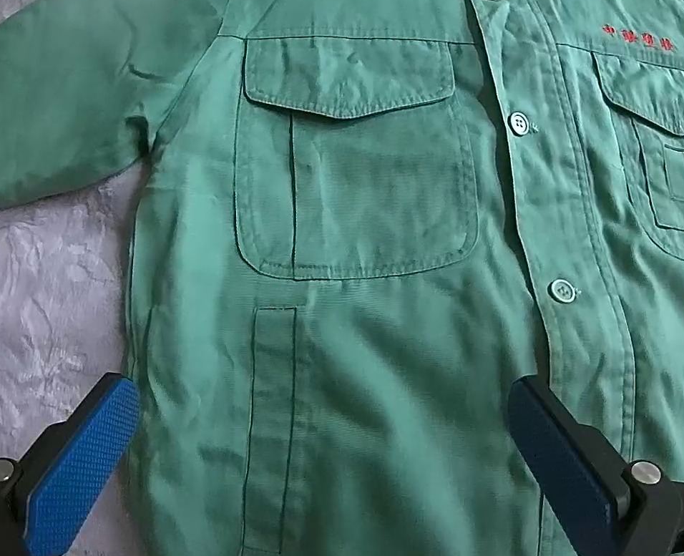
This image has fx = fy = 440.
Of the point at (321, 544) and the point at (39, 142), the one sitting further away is the point at (39, 142).
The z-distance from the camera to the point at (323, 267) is twenty-three centimetres.
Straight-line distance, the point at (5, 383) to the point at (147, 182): sixteen centimetres.
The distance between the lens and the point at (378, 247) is twenty-three centimetres.
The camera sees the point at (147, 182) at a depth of twenty-four centimetres.
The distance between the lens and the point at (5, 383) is twenty-one centimetres.
